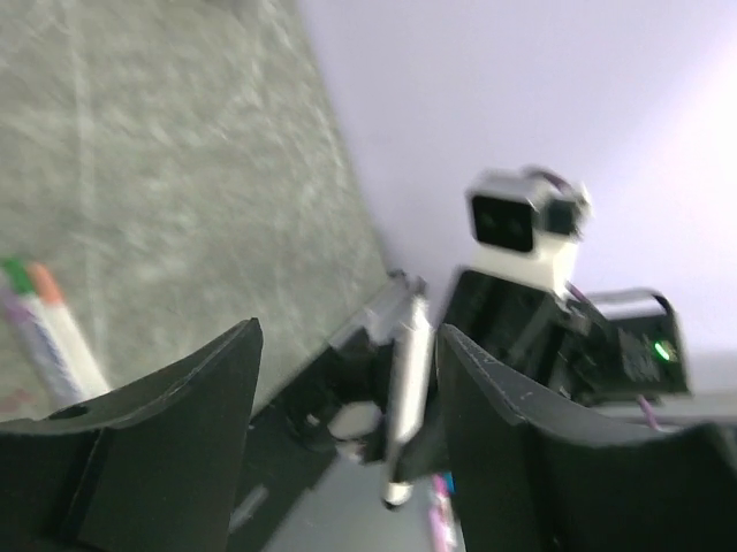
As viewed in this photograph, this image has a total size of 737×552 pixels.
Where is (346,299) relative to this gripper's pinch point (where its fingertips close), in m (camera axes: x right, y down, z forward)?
(-0.024, 0.012, 0.508)

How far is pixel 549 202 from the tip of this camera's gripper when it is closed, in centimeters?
15.4

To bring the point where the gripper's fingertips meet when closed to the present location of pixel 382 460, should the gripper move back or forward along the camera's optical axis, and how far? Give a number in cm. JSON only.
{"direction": "forward", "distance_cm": 5.8}

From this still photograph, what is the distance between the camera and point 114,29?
408 mm

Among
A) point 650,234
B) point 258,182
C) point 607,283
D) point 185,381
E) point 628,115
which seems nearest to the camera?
point 185,381

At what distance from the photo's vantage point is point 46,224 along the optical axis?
332 millimetres

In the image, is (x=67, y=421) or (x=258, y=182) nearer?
(x=67, y=421)

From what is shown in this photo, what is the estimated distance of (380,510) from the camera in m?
0.640

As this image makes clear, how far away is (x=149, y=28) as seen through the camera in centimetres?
44.2

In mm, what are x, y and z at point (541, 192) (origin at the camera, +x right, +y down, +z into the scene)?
(96, -47, 246)

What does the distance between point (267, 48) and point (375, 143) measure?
23.0 cm

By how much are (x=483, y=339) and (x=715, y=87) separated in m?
0.551

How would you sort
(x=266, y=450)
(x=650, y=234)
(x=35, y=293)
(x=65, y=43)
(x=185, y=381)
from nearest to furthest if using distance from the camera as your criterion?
(x=185, y=381)
(x=35, y=293)
(x=65, y=43)
(x=266, y=450)
(x=650, y=234)

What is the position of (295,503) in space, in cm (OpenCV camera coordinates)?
(-7.9, 24.9, 49.7)

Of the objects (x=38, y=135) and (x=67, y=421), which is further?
(x=38, y=135)

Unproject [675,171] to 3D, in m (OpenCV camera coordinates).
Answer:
(0.417, -0.145, 0.603)

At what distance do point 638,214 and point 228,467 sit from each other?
0.693 meters

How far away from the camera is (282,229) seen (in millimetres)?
564

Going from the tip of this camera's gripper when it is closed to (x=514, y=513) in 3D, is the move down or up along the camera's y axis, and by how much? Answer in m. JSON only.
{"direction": "down", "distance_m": 0.019}

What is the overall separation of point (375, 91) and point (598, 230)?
1.336 feet

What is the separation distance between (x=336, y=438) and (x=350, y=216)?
1.082 feet

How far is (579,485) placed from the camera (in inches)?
2.03

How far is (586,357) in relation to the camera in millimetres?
293

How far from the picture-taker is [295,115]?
2.060 ft

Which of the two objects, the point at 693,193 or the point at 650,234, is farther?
the point at 650,234

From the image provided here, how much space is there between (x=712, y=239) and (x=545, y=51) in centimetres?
35.0

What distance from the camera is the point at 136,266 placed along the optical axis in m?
0.388
